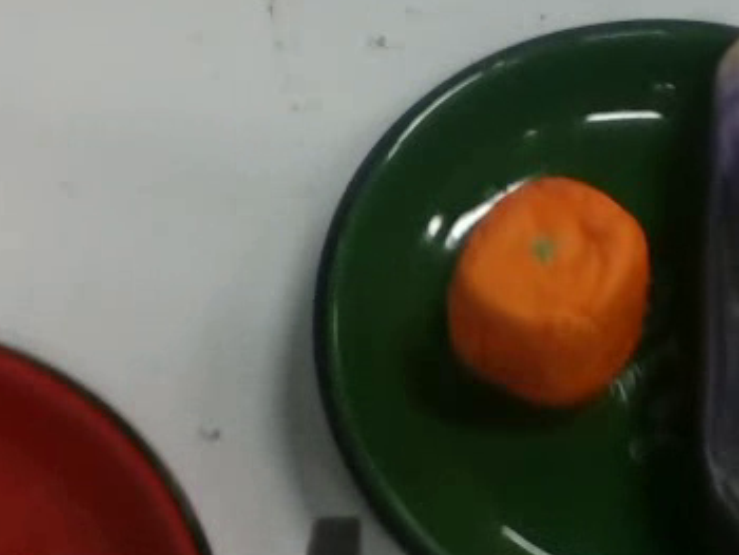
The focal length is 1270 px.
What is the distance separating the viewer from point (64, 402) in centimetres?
37.9

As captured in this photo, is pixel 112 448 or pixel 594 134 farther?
pixel 594 134

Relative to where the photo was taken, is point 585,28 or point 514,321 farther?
point 585,28

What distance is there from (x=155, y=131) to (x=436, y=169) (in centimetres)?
10.4

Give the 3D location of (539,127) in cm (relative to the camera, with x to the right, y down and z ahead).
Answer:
(5.9, -5.2, 44.4)

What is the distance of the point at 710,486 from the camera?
1.154 ft

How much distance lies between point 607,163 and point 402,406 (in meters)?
0.12

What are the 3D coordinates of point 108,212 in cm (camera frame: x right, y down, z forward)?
(-8.9, -2.2, 44.6)

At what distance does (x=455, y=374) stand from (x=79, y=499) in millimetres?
120

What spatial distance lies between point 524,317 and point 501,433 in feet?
0.15

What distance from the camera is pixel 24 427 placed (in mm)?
389

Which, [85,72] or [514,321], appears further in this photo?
[85,72]

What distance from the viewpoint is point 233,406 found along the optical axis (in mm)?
409

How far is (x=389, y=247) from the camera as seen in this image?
41.8cm

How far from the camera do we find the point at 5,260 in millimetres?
439

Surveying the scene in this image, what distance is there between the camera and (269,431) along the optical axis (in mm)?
405

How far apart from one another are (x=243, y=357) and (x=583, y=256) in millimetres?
117

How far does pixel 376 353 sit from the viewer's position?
0.40 meters

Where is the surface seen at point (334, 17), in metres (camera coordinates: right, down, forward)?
(-0.013, -0.097, 0.481)

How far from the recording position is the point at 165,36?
48.1 cm

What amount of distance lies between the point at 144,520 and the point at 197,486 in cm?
3.6
